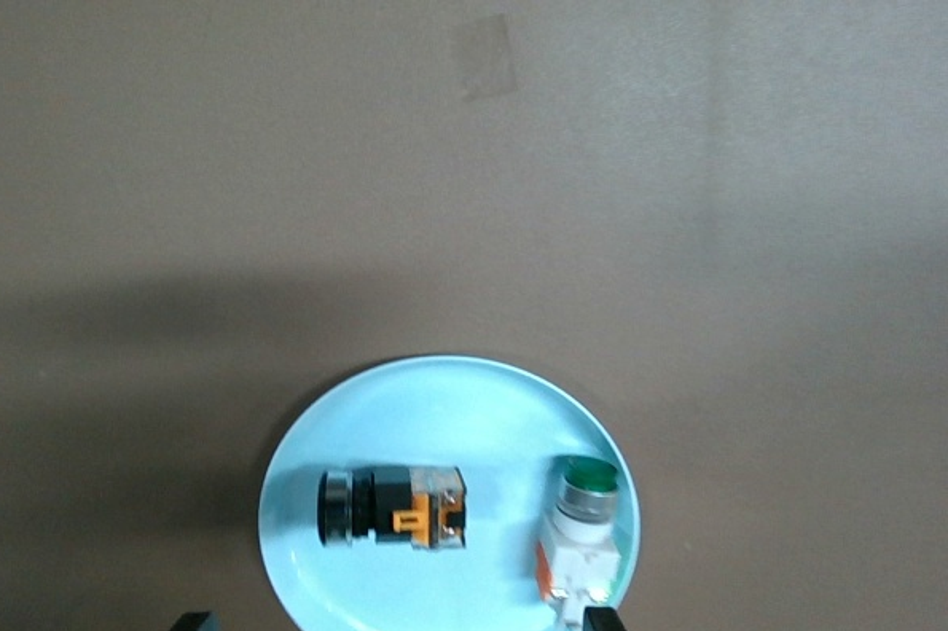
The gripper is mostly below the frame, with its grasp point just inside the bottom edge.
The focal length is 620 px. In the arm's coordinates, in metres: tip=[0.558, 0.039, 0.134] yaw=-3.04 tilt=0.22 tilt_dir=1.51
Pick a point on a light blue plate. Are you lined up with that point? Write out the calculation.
Light blue plate: at (408, 418)
Going straight down, the gripper lands at: (432, 429)
Error right in the image: about -0.011 m
Error up in the image: about 0.006 m
Image right, in the arm's axes = (cos(yaw), sin(yaw)) = (cos(-3.04), sin(-3.04)) = (-0.995, -0.101)
Image up, in the arm's axes = (-sin(yaw), cos(yaw)) = (0.101, -0.995)
Move = error right * image right + error up * image up = -0.011 * (-0.995, -0.101) + 0.006 * (0.101, -0.995) = (0.012, -0.005) m
Target = tip + move = (0.558, 0.039) + (0.012, -0.005) = (0.570, 0.034) m
Distance to move = sqrt(0.012^2 + (-0.005)^2) = 0.013 m
Lined up (within 0.02 m)? 0.013 < 0.02, so yes
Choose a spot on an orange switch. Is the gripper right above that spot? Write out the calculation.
Orange switch: at (394, 507)
Going straight down, the gripper lands at: (432, 429)
Error right in the image: about -0.017 m
Error up in the image: about -0.025 m
Image right, in the arm's axes = (cos(yaw), sin(yaw)) = (cos(-3.04), sin(-3.04)) = (-0.995, -0.101)
Image up, in the arm's axes = (-sin(yaw), cos(yaw)) = (0.101, -0.995)
Move = error right * image right + error up * image up = -0.017 * (-0.995, -0.101) + (-0.025) * (0.101, -0.995) = (0.014, 0.027) m
Target = tip + move = (0.558, 0.039) + (0.014, 0.027) = (0.572, 0.066) m
Distance to move = sqrt(0.014^2 + 0.027^2) = 0.030 m
Lined up (within 0.02 m)? 0.030 >= 0.02, so no
